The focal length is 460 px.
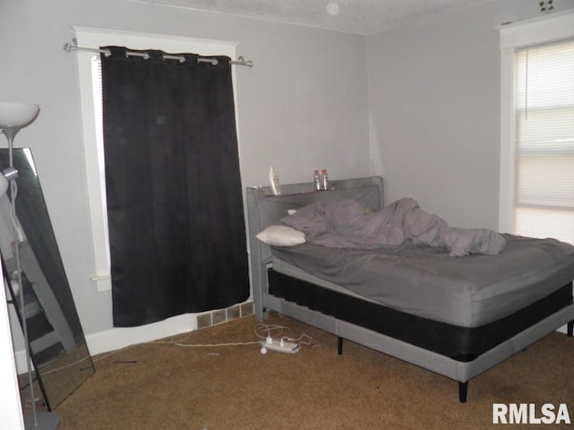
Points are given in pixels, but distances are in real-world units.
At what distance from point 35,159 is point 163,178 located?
805mm

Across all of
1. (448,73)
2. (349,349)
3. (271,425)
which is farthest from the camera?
(448,73)

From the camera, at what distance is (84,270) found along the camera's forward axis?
318cm

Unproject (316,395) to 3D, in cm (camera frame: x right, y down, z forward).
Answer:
(16, 102, 259)

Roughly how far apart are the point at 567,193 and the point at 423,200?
3.95 ft

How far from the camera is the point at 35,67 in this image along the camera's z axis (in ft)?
9.46

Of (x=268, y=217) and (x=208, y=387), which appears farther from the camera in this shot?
(x=268, y=217)

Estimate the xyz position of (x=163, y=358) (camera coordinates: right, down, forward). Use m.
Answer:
(-0.85, 0.99, 3.15)

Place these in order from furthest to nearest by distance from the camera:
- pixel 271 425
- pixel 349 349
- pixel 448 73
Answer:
pixel 448 73, pixel 349 349, pixel 271 425

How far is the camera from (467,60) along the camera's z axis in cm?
376

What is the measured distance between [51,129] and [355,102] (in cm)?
275

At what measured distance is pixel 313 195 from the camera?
13.0 ft

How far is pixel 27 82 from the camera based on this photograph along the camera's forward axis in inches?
113

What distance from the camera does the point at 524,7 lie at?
334 centimetres

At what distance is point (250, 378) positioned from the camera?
282cm

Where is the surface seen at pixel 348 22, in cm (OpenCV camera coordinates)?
(55, -170, 404)

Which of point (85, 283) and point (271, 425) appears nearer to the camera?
point (271, 425)

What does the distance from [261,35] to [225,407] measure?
2.88 meters

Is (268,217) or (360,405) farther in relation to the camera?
(268,217)

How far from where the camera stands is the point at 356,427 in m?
2.29

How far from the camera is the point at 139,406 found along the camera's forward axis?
2566mm

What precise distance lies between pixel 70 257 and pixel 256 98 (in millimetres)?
1894

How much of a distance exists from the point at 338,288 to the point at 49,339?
5.87ft
